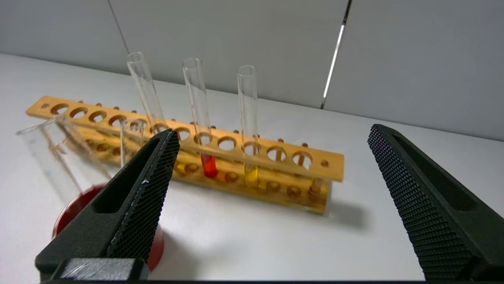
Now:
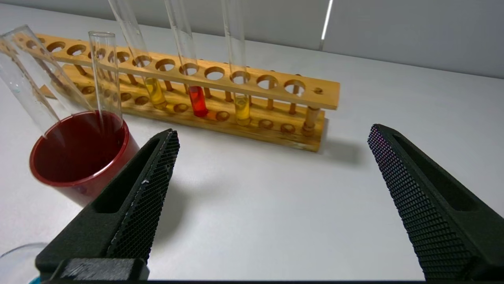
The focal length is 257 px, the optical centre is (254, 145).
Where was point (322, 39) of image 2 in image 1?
[324, 97]
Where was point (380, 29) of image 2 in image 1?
[378, 93]
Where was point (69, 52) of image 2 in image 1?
[90, 118]
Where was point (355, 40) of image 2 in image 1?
[354, 101]
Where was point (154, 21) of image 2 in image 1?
[166, 76]
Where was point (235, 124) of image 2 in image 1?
[243, 186]
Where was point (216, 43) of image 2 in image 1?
[224, 99]
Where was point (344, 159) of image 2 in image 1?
[348, 222]
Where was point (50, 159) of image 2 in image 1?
hidden
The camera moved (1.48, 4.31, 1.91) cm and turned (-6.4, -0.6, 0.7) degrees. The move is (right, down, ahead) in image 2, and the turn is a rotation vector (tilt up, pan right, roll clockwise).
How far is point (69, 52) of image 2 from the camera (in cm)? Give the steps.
Match in image 1: (90, 118)
Lens distortion: small
With the camera's turn undone = (90, 118) rotated by (6.4, 0.6, -0.7) degrees = (90, 91)
Parallax in y = 91 − 52 = 39 px
Pixels from centre = 91 − 145 = -54 px
Depth = (focal length × move down − pixels from centre × move ahead) / parallax = (257 × 4.31 − (-54) × 1.91) / 39 = (1107.67 − (-103.14)) / 39 = 1210.81 / 39 = 31.0 cm
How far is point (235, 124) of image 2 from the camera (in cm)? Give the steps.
Match in image 1: (243, 186)
Lens distortion: small
With the camera's turn undone = (243, 186) rotated by (6.4, 0.6, -0.7) degrees = (246, 157)
Parallax in y = 157 − 124 = 33 px
Pixels from centre = 157 − 145 = 12 px
Depth = (focal length × move down − pixels from centre × move ahead) / parallax = (257 × 4.31 − 12 × 1.91) / 33 = (1107.67 − 22.92) / 33 = 1084.75 / 33 = 32.9 cm
